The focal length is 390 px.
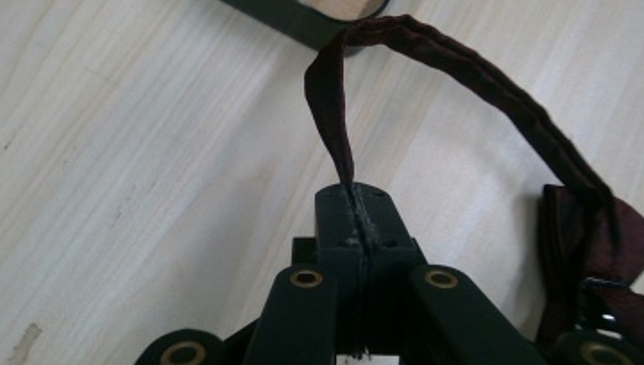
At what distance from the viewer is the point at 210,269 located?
16.4 cm

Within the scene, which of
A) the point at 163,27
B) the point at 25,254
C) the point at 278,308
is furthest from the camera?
the point at 163,27

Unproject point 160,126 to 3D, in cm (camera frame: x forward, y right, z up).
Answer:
(17.3, -7.3, 2.5)

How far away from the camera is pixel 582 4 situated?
7.93 inches

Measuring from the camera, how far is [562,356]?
5.8cm

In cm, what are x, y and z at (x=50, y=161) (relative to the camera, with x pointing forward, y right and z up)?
(16.6, -11.8, 0.9)

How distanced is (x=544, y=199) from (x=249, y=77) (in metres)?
0.146

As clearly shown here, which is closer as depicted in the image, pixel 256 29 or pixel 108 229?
pixel 108 229

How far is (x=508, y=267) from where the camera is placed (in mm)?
175

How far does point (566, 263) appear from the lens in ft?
0.546

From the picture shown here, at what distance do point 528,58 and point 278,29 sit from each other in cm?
12.3

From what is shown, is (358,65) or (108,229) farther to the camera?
(358,65)

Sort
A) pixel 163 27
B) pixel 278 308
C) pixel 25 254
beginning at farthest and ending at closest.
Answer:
pixel 163 27 > pixel 25 254 > pixel 278 308

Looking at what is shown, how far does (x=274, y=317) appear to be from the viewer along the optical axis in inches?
2.50

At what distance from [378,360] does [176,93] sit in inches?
5.80

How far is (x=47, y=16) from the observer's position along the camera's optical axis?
177mm

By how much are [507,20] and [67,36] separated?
0.211m

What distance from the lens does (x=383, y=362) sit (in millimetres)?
163

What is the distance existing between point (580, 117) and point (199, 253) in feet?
0.625

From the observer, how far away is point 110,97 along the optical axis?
17.3 centimetres

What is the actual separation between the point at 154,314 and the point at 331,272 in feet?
0.378

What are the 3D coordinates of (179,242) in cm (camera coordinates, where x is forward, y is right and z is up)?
(16.5, -6.1, -2.6)

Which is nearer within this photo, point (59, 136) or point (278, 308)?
point (278, 308)
